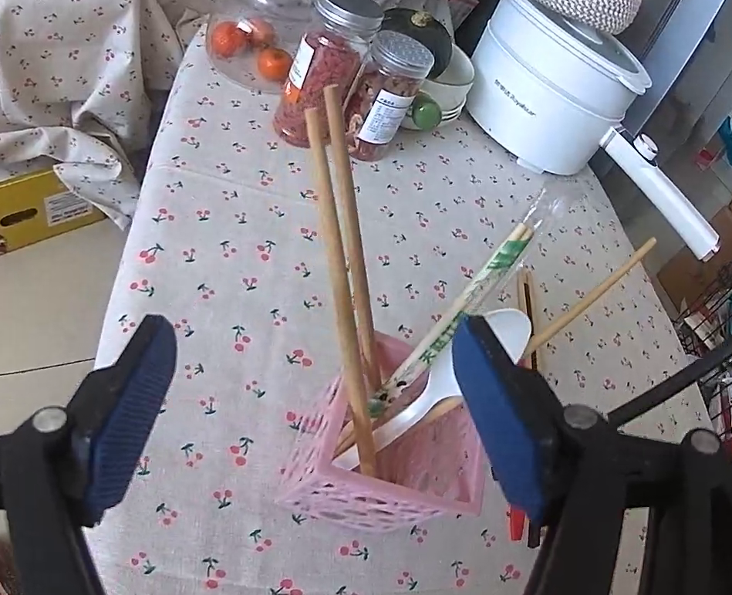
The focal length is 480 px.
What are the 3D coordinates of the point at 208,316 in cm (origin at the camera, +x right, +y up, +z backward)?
(-10.4, -1.5, -30.6)

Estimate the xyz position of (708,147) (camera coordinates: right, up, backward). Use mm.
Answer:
(1943, 695, -2044)

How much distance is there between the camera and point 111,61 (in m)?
0.447

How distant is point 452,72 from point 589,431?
51.9 centimetres

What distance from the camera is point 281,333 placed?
323 mm

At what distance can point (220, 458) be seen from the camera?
25.9 centimetres

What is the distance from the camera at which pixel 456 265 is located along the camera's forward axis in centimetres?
42.8

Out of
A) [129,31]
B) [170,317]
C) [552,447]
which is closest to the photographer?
[552,447]

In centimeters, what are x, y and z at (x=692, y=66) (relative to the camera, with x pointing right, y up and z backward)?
(54.5, 33.0, -56.6)

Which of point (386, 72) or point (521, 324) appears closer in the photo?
point (521, 324)

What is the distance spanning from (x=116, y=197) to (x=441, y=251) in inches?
17.21

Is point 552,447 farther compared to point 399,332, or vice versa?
point 399,332

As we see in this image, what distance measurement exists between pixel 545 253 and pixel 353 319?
374mm

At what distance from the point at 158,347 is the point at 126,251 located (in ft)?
0.812

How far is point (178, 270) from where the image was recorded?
31.3 cm

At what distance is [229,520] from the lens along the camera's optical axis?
0.788 feet

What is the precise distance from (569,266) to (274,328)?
344 millimetres

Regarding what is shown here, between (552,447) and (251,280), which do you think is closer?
(552,447)

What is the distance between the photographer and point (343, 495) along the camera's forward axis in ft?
0.703

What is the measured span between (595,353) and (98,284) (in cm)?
63.1

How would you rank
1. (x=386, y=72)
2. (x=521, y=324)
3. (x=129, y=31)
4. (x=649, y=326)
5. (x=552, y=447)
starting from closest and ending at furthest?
(x=552, y=447)
(x=521, y=324)
(x=386, y=72)
(x=129, y=31)
(x=649, y=326)

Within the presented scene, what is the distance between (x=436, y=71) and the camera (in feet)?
1.575

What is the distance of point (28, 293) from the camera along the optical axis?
1.774 feet
